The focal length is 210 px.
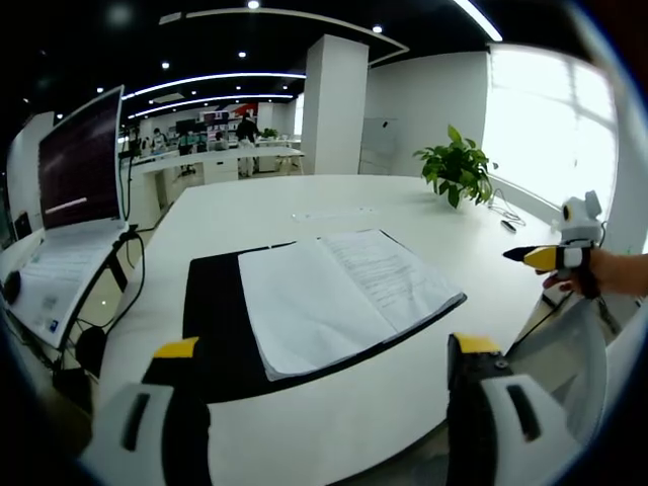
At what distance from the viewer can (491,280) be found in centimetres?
40.1

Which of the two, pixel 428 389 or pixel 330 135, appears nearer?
pixel 428 389

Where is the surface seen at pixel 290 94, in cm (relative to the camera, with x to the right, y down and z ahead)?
(-119.1, -485.9, 568.6)

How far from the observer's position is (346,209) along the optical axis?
0.719 meters

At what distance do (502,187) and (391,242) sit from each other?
7.244 feet

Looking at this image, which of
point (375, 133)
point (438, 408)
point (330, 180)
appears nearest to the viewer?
point (438, 408)

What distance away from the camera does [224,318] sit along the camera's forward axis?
28.4cm

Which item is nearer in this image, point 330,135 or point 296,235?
point 296,235

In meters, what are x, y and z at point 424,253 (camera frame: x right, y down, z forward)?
(0.246, 0.026, 0.494)

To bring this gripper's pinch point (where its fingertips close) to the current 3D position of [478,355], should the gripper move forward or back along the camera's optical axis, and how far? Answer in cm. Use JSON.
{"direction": "back", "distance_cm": 5.3}

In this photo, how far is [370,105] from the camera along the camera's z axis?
3.383 m

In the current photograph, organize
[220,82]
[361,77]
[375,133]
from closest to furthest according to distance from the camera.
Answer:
[361,77], [375,133], [220,82]

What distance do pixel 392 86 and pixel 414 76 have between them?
516 mm

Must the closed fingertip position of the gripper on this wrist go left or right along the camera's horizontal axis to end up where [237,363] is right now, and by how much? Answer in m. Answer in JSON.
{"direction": "left", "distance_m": 0.117}

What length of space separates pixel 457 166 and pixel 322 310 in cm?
86.9

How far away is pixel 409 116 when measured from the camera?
8.764ft

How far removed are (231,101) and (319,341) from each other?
7531mm

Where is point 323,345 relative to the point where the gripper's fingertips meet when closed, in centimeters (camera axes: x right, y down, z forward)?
(-0.7, 7.7, 14.3)

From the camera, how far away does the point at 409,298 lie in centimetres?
33.8

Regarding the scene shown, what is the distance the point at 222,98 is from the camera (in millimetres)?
4857

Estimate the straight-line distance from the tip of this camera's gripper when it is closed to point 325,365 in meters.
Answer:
0.150

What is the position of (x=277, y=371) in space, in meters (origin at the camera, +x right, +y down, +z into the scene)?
(-0.059, 0.156, 0.221)

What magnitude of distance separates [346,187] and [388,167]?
2.680 meters

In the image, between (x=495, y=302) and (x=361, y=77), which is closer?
(x=495, y=302)

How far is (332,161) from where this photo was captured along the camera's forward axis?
2.951 m

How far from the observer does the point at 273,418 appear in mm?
168

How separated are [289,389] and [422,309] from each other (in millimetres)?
238
